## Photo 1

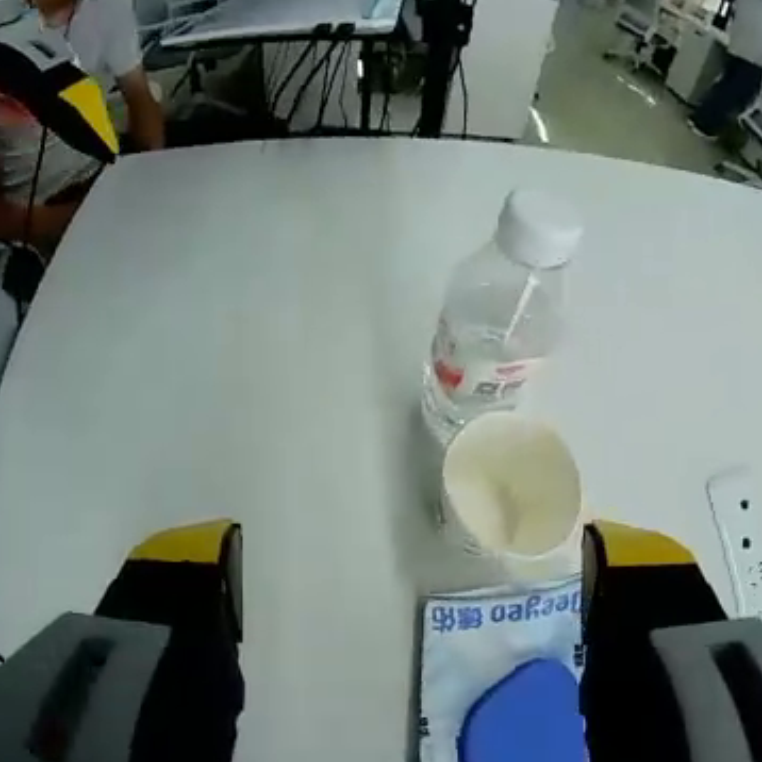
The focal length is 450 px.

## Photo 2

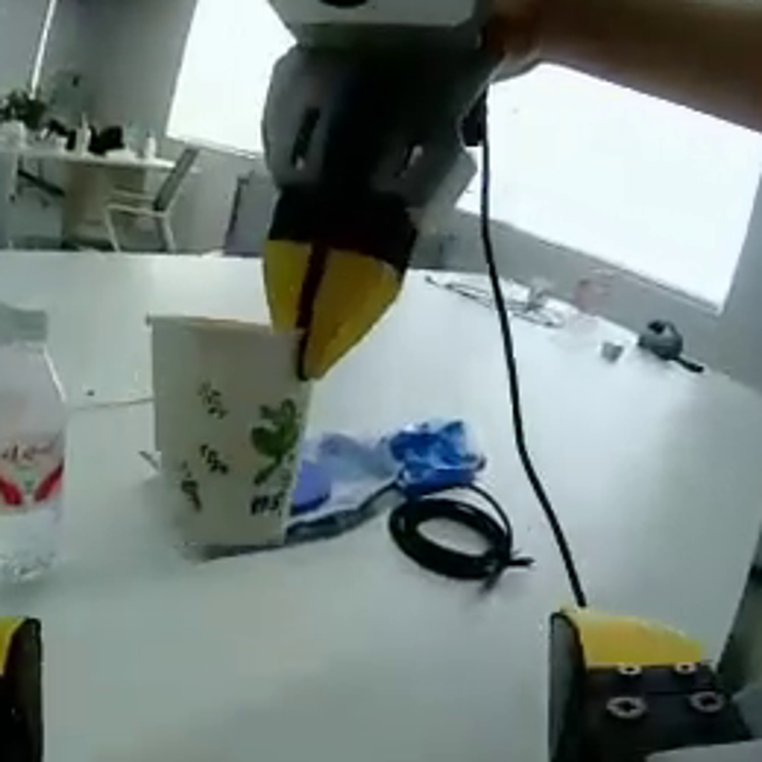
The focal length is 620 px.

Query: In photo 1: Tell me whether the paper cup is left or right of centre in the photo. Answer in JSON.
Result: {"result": "right"}
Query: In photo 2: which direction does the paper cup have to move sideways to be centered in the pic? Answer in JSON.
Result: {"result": "right"}
